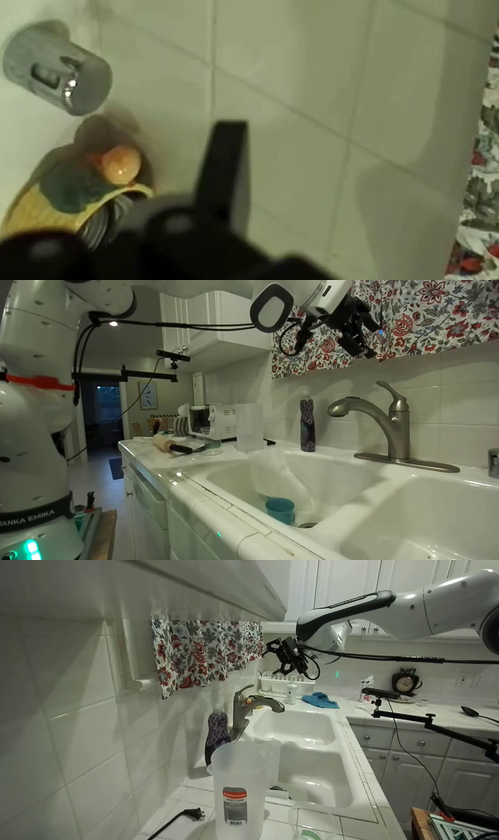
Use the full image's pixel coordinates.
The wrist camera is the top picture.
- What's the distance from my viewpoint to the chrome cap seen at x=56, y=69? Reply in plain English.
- Relative to the camera, the chrome cap seen at x=56, y=69 sits at a depth of 18.9 in.
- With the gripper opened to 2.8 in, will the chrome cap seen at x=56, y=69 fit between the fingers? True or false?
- true
